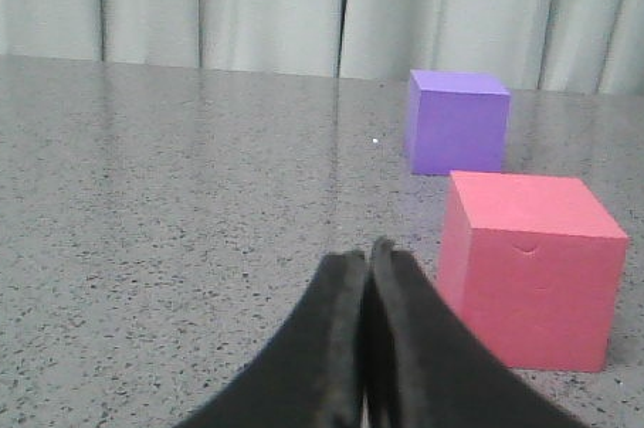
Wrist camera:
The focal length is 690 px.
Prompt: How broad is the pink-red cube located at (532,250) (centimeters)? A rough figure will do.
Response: About 8 cm

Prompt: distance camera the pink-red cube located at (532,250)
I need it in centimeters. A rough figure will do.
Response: About 26 cm

